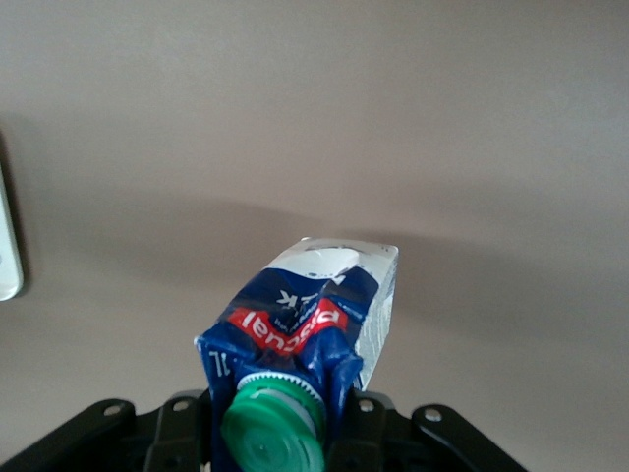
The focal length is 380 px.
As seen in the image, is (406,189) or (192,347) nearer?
(406,189)

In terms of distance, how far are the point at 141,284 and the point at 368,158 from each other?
29.3cm

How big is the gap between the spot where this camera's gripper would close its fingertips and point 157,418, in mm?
65

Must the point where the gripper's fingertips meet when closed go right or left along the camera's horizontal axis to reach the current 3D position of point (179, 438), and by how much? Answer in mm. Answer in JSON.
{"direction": "left", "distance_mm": 25}

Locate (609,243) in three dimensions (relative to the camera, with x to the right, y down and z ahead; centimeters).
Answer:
(29.1, 0.6, 37.4)

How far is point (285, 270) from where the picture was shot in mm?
177

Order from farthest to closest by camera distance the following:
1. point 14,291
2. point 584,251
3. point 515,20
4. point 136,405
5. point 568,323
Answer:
point 136,405 > point 14,291 > point 568,323 > point 584,251 > point 515,20

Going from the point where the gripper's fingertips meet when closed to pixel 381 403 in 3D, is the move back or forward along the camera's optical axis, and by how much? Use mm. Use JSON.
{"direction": "back", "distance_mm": 46}

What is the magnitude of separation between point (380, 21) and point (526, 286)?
0.980 feet

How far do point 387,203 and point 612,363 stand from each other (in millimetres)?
309

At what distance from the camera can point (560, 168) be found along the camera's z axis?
0.357m

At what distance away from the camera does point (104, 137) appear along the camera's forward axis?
0.389 metres

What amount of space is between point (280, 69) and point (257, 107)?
41 mm

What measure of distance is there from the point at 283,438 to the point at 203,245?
0.334m

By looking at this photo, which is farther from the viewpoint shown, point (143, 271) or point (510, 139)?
point (143, 271)

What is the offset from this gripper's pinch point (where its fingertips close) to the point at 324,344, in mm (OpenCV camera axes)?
(13, -25, -41)

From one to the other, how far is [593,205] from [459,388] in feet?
0.800

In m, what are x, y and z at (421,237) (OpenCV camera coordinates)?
(0.107, 0.000, 0.390)

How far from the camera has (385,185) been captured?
37.7 centimetres

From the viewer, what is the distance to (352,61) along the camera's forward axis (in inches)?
13.61

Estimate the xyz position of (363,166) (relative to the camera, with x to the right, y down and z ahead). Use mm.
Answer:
(45, -70, 374)

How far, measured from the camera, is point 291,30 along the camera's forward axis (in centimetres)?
34.2

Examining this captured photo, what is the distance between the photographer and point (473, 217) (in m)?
0.379

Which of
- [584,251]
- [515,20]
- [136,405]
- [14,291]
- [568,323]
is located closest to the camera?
[515,20]

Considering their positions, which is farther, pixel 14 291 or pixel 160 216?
pixel 14 291

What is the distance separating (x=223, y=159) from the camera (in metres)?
0.384

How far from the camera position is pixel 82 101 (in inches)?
14.95
